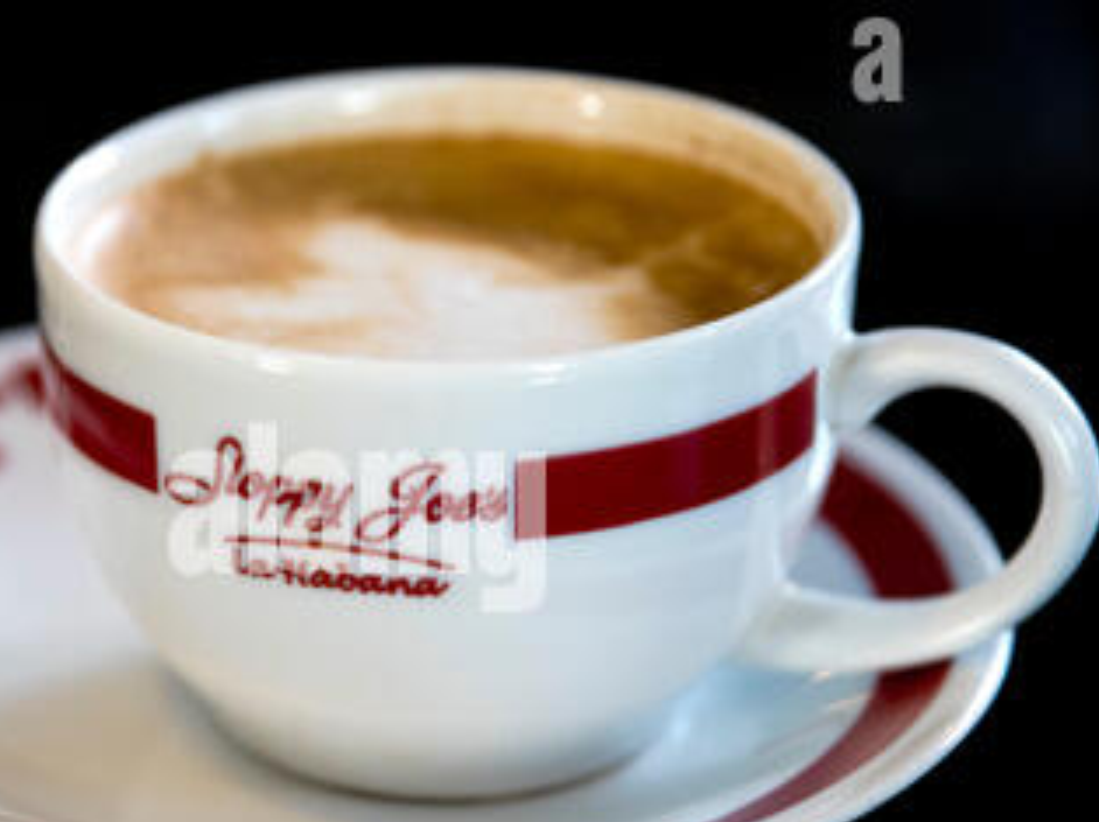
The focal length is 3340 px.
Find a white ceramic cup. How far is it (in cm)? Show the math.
Position in the image: (498, 470)
Endpoints: (68, 459), (1097, 491)
Size in pixels = √((1097 − 68)² + (491 − 459)²) = 1029 px
Actual size ≈ 10.5 cm
Depth = focal length × actual size / size in pixels = 3340 × 10.5 / 1029 = 34.1 cm
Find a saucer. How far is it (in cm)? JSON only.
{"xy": [96, 771], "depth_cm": 36.8}
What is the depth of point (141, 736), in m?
0.38
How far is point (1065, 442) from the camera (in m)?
0.34
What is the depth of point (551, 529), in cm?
33.2
